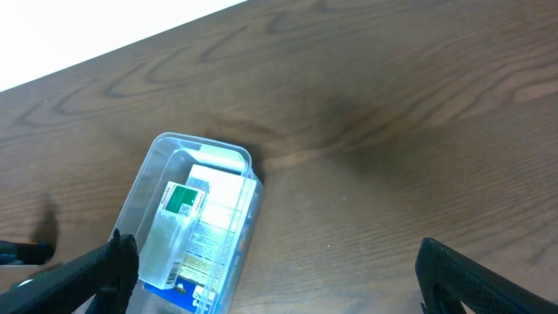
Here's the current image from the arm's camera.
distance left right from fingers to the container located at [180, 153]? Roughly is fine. 14 centimetres to the left
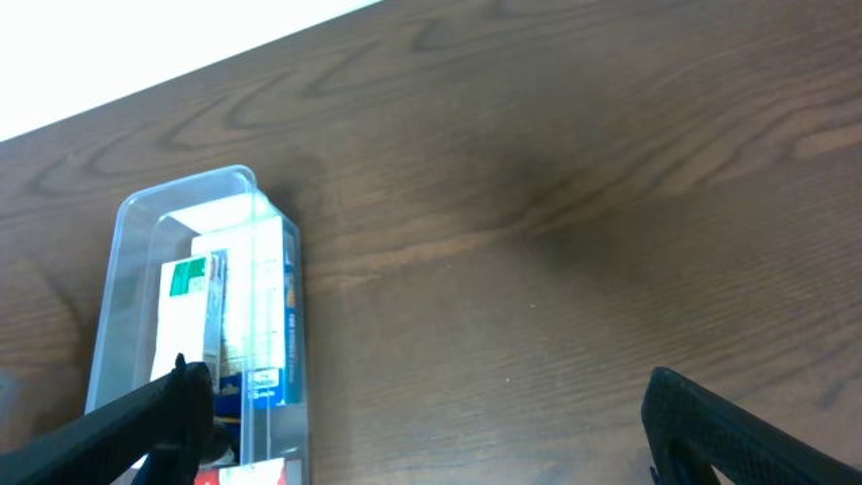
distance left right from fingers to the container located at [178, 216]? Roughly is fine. 23 centimetres to the left
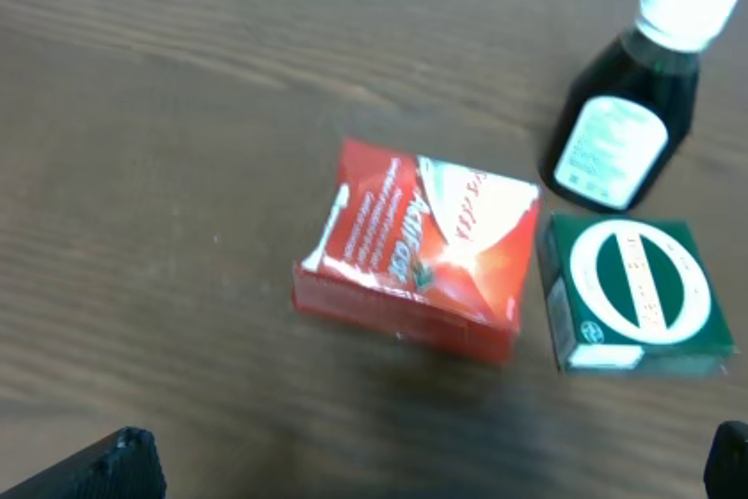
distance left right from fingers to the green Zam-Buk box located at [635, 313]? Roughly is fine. 8 centimetres to the right
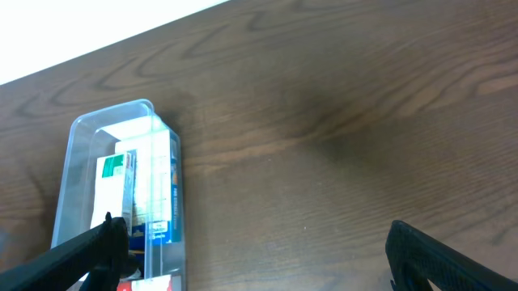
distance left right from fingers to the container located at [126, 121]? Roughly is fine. 20 centimetres to the left
